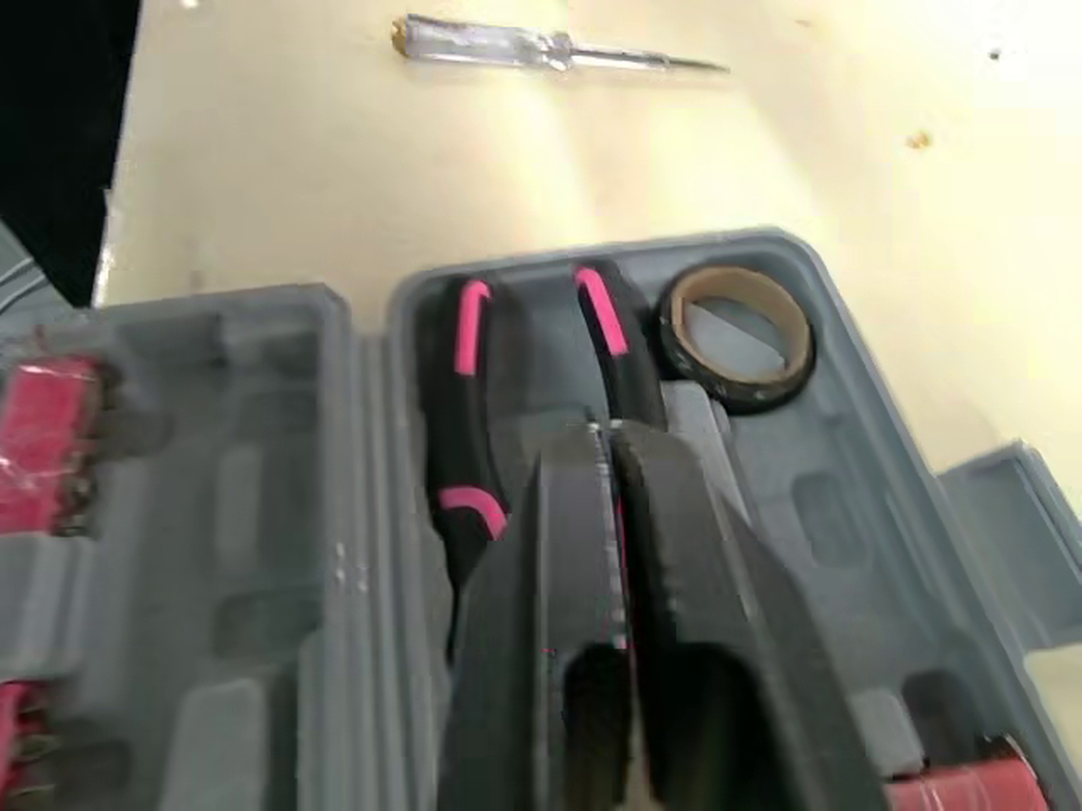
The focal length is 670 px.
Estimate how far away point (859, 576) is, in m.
0.143
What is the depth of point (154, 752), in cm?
12.4
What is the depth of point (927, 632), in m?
0.137
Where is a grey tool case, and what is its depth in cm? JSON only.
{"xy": [239, 641], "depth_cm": 13.3}
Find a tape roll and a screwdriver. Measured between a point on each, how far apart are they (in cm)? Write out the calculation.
Tape roll: pixel (746, 396), depth: about 16.0 cm
Screwdriver: pixel (418, 38), depth: about 24.8 cm
Offset across the image: about 16.7 cm
Depth offset = 24.8 - 16.0 = 8.8 cm
Distance = sqrt(offset across the image^2 + depth offset^2) = sqrt(16.7^2 + 8.8^2) = 18.9 cm
